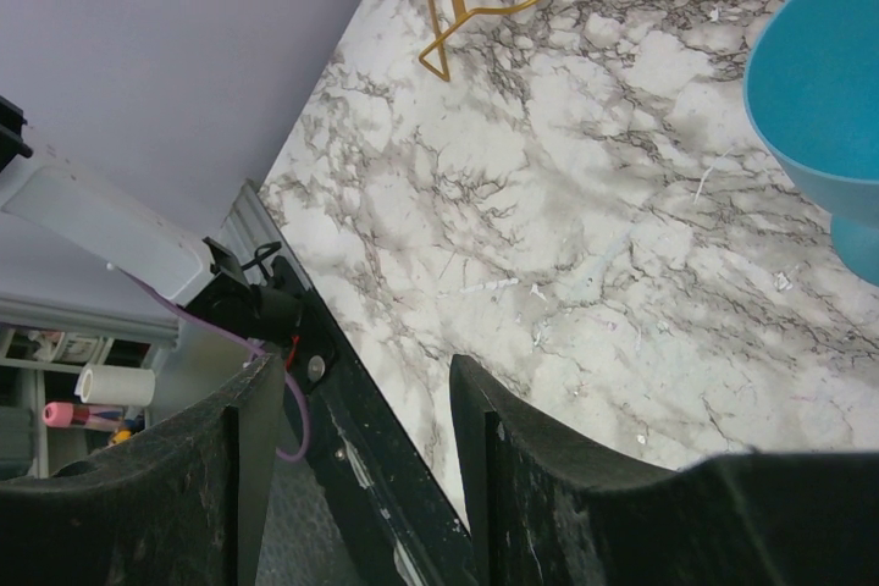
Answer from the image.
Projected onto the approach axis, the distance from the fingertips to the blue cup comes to 107 millimeters.
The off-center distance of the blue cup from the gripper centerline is 166 millimeters right.
